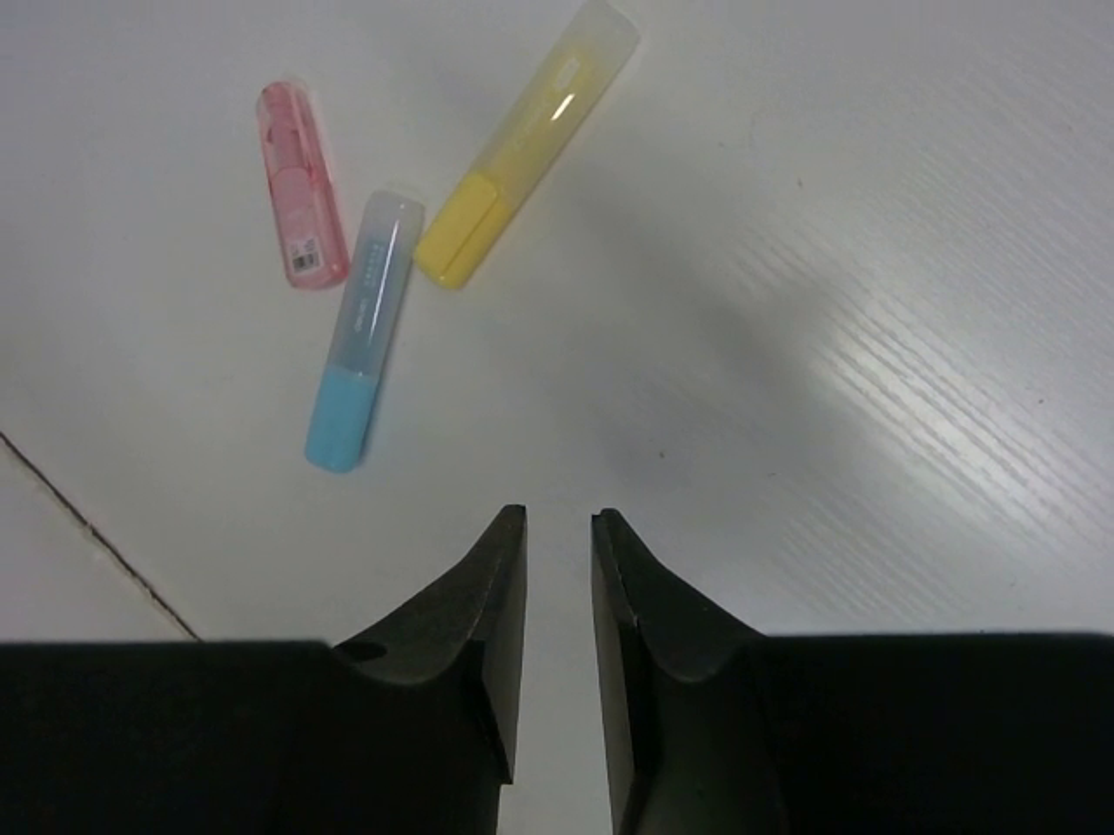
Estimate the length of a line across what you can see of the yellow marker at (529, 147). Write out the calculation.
Physical span ≈ 2.4 cm
Edge pixels: (499, 126), (550, 162)
Apparent span = sqrt((550 - 499)^2 + (162 - 126)^2) = 62 px
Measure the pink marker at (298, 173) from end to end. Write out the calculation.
Physical span ≈ 8.4 cm
Edge pixels: (280, 83), (321, 288)
Apparent span = sqrt((321 - 280)^2 + (288 - 83)^2) = 209 px
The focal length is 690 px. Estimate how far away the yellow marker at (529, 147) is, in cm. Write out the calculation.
Depth = focal length * physical span / apparent span = 690 * 2.4 / 62 = 26.7 cm
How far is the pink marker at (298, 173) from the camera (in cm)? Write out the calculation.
Depth = focal length * physical span / apparent span = 690 * 8.4 / 209 = 27.7 cm
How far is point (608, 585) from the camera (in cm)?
10.1
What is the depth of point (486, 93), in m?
0.261
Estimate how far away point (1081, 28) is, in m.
0.204
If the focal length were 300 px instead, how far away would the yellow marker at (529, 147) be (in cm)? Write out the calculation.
Depth = focal length * physical span / apparent span = 300 * 2.4 / 62 = 11.6 cm
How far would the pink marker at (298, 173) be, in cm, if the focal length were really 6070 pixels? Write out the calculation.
Depth = focal length * physical span / apparent span = 6070 * 8.4 / 209 = 244.0 cm
